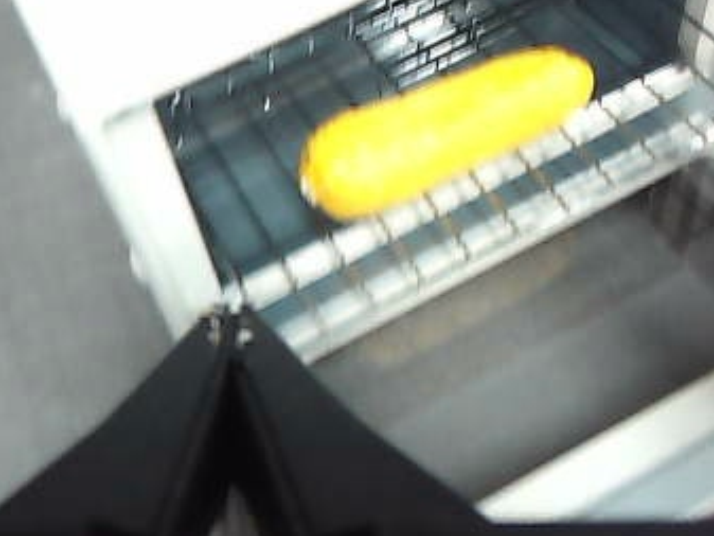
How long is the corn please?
Somewhere around 13.6 cm.
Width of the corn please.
4.1 cm wide.
